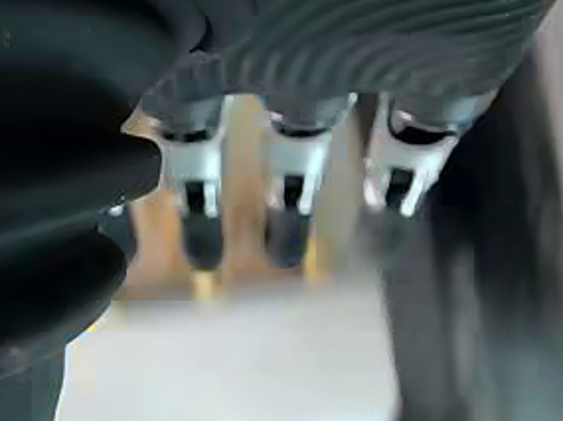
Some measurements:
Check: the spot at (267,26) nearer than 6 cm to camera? No
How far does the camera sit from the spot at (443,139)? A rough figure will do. Looks like 15 cm.
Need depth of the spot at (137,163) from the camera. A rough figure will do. 7 cm from the camera.
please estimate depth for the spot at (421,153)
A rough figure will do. The depth is 15 cm.
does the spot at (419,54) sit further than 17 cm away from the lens No
